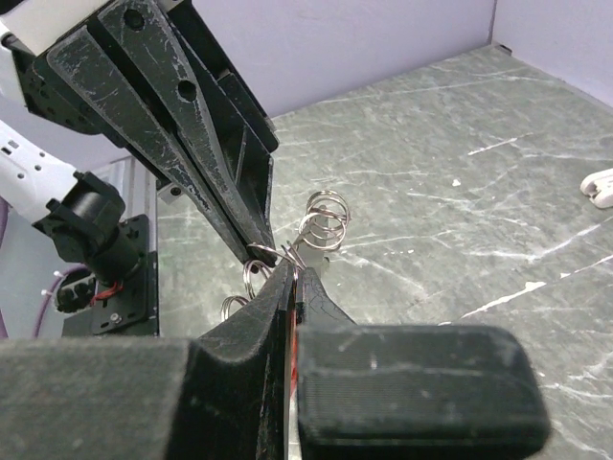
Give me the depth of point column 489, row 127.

~0.590 m

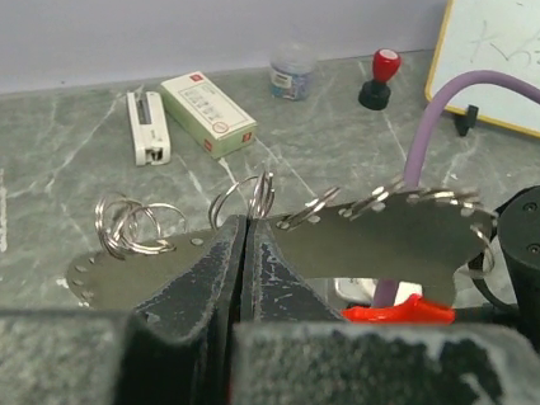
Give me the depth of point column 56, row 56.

~0.587 m

